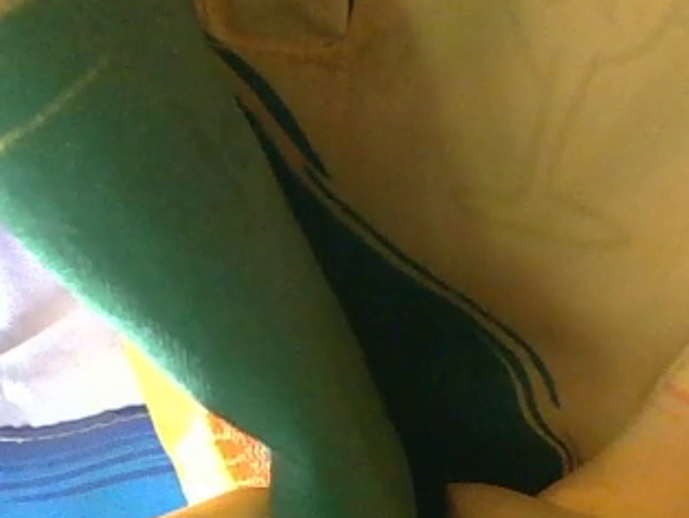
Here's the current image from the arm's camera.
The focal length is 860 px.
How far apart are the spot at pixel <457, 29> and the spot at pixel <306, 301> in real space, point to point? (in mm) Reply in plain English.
~32 millimeters
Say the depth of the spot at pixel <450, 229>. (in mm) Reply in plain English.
94 millimeters or so.
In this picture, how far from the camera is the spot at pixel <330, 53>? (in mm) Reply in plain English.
It's about 96 millimeters away.
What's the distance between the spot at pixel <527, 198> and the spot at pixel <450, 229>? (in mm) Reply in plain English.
It comes to 10 millimeters.
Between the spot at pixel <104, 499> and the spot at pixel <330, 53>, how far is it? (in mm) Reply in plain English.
Looks like 86 millimeters.
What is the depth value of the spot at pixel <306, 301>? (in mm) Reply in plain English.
The camera is 85 millimeters from the spot at pixel <306, 301>.
